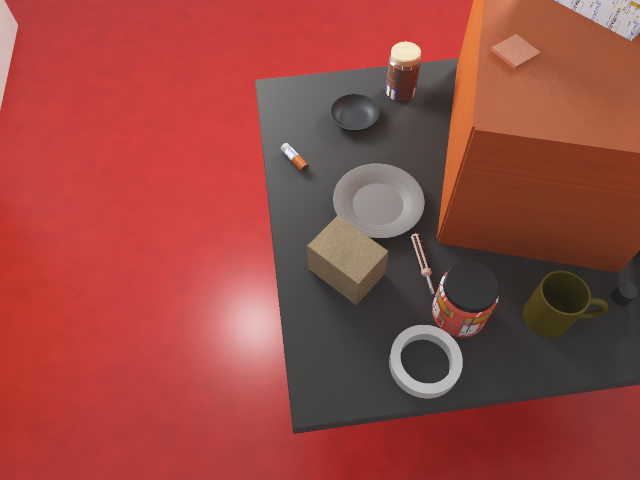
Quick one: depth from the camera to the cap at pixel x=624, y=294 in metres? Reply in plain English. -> About 0.879 m from the camera.
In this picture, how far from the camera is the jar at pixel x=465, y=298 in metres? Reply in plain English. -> Close to 0.798 m.
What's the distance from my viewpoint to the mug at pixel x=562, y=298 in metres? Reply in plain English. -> The mug at pixel x=562, y=298 sits about 0.888 m away.
